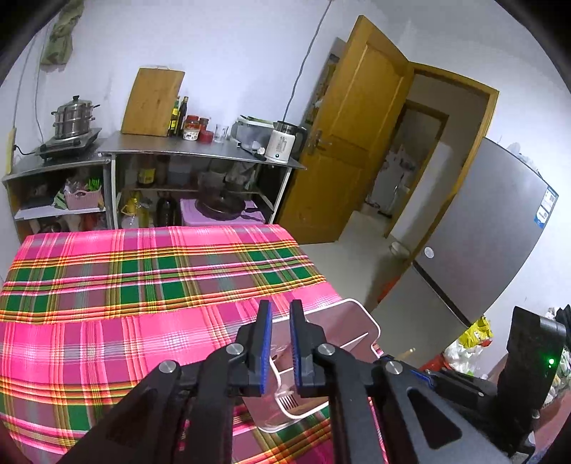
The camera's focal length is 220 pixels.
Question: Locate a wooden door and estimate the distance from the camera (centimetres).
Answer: 353,150, 153.5 cm

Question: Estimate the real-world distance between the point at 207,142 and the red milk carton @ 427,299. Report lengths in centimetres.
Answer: no red milk carton in this image

